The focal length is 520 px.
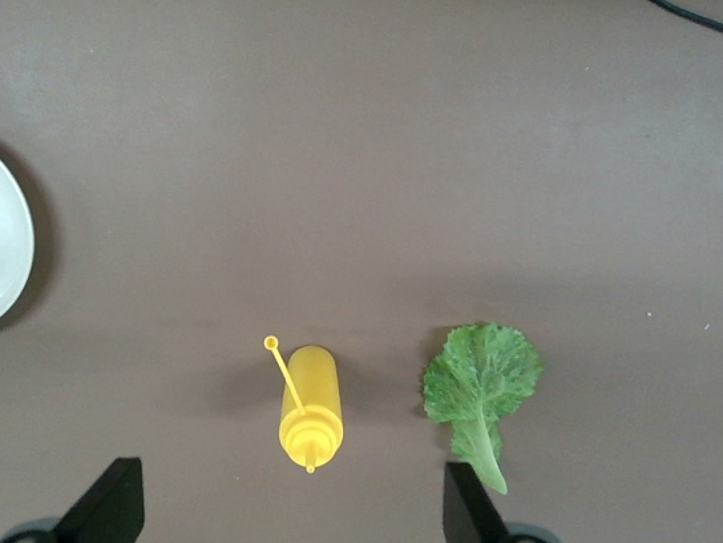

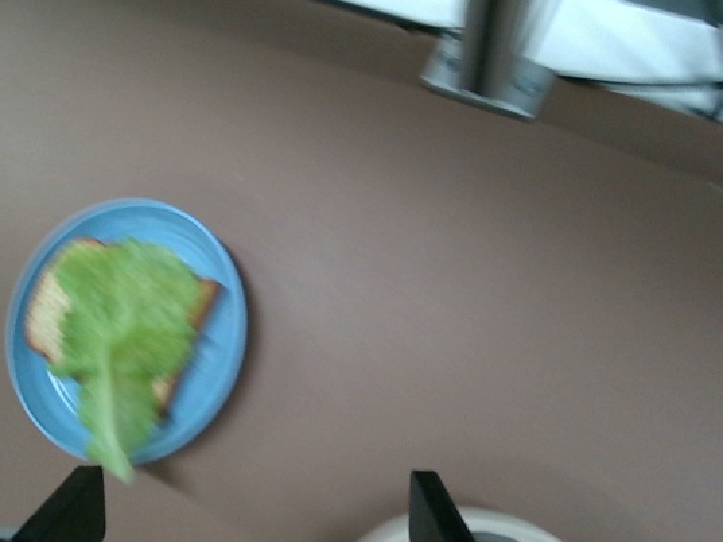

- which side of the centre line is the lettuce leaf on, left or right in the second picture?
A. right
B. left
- B
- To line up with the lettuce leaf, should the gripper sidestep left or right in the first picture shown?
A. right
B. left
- A
